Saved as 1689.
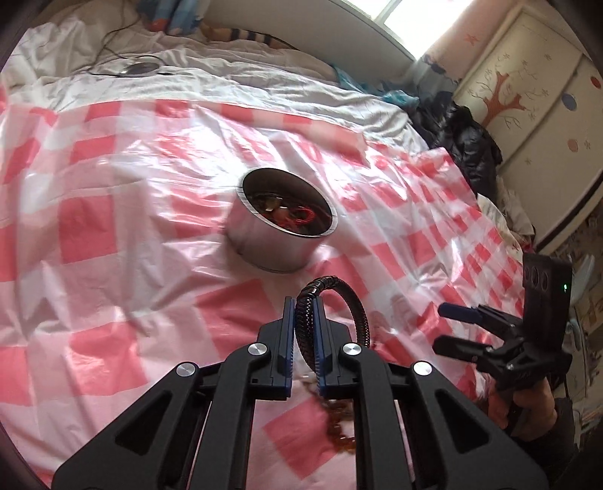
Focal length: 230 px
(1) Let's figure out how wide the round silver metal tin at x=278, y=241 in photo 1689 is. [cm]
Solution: 8.0 centimeters
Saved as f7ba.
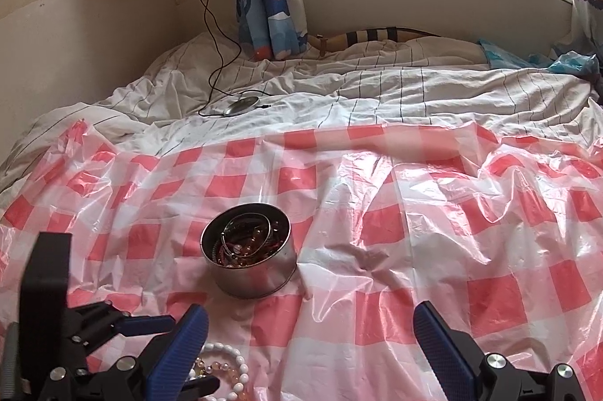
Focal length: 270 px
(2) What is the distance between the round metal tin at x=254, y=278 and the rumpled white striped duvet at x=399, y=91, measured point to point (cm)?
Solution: 56.6 centimeters
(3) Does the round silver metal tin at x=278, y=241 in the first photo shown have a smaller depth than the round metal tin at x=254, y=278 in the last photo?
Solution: yes
